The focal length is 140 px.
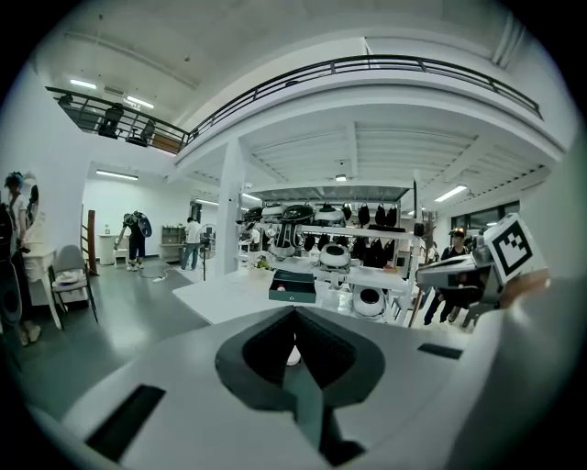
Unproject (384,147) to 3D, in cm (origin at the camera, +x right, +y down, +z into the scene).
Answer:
(150.5, -145.8, 180.4)

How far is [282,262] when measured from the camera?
4.884 feet

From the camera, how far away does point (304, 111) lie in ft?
3.94

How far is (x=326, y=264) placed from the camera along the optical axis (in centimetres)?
126.7

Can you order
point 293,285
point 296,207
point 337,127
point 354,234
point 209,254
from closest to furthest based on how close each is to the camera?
point 293,285 < point 354,234 < point 296,207 < point 337,127 < point 209,254

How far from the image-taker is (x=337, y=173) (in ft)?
9.99

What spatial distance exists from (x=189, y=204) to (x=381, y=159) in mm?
5700

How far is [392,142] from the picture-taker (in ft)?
5.40

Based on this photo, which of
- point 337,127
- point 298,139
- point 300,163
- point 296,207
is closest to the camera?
point 296,207

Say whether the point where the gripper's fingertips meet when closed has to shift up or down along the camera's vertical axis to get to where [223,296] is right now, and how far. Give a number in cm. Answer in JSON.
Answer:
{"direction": "down", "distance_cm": 25.7}

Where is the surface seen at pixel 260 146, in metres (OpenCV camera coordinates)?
(-0.605, -1.659, 2.271)

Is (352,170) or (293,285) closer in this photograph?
(293,285)

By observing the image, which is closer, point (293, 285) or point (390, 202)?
point (293, 285)

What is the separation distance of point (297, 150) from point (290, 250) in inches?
74.64

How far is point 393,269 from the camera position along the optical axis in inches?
52.50

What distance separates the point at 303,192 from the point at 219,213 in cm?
113.2

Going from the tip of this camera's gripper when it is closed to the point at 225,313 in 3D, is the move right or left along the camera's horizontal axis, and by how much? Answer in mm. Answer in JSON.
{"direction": "left", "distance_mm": 288}

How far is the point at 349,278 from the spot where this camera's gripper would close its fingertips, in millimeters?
1202

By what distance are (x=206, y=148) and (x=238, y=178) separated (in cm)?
116.9

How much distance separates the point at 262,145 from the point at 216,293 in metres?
2.52

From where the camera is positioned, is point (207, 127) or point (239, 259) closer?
point (239, 259)

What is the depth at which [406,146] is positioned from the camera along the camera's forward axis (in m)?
1.61

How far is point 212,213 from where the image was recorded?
203.14 inches

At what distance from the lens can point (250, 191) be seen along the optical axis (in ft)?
5.34

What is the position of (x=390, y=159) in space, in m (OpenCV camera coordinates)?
(1.804, -1.427, 2.073)

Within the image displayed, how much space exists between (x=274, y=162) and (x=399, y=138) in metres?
2.39

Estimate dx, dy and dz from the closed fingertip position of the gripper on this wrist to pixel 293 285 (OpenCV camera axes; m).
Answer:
(-0.007, 0.232, 0.675)
